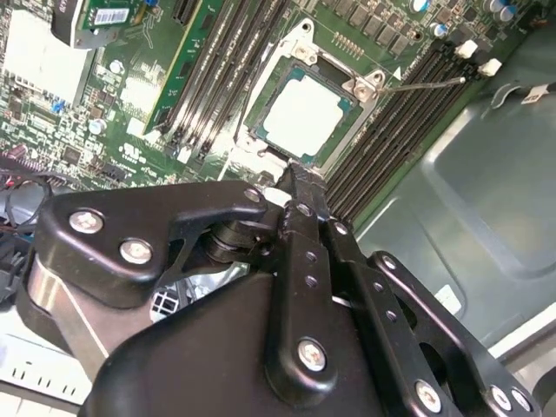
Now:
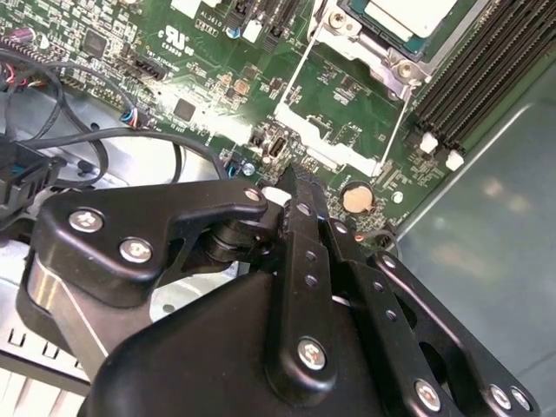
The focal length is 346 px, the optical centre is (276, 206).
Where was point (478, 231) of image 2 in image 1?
hidden
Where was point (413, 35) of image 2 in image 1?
[304, 154]
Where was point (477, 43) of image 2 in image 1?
[353, 155]
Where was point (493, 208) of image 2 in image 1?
hidden
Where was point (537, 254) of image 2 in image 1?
hidden
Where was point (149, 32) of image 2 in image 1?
[112, 147]
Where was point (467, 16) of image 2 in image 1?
[344, 139]
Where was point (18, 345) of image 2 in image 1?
[19, 378]
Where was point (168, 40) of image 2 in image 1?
[126, 153]
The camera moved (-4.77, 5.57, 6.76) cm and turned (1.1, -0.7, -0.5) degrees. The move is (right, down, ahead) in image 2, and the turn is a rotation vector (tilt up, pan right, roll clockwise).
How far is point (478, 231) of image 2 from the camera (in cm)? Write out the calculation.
In image 1: hidden, so can't triangulate
Depth ~ 18.2 cm
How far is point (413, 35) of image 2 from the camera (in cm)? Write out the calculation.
In image 1: (304, 154)
Lens distortion: small
Corrected for the turn = (304, 154) rotated by (-1.1, 0.7, 0.5) degrees = (309, 161)
Disparity in y = 161 - 35 = 126 px
Pixels from centre = 161 - 206 = -45 px
Depth = (focal length * move down - pixels from centre * move ahead) / disparity = (346 * 5.57 - (-45) * 6.76) / 126 = (1927.22 - (-304.2)) / 126 = 2231.42 / 126 = 17.7 cm
